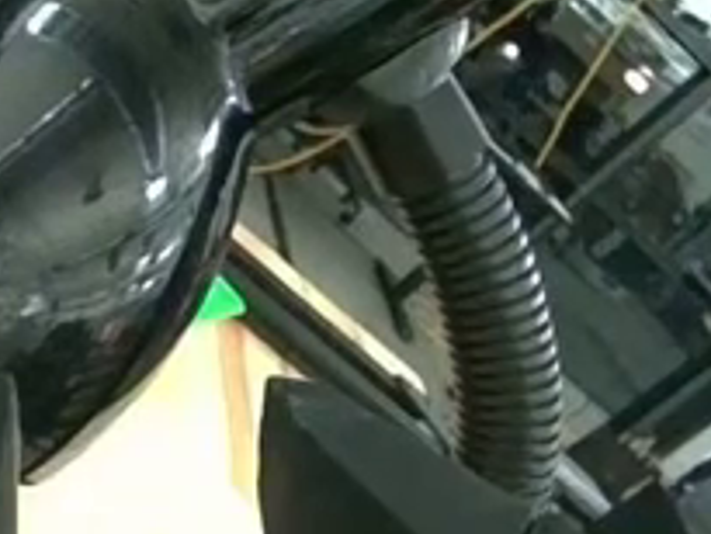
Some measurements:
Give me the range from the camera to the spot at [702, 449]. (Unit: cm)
403.6 centimeters
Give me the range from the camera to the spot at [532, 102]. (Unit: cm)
491.5 centimeters
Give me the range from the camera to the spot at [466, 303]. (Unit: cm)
24.7 centimeters
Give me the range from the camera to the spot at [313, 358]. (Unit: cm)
79.1 centimeters
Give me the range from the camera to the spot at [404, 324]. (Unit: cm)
462.5 centimeters
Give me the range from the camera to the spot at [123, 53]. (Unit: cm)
19.7 centimeters
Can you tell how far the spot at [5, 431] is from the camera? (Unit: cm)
9.1 centimeters
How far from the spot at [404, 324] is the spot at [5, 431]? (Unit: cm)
454.4 centimeters
